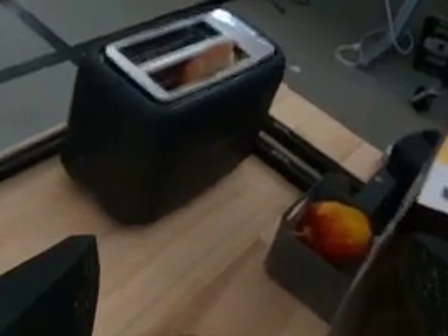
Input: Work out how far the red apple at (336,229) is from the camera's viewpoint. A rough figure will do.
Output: about 62cm
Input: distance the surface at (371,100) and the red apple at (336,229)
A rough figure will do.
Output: about 216cm
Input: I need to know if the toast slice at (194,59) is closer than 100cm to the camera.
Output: yep
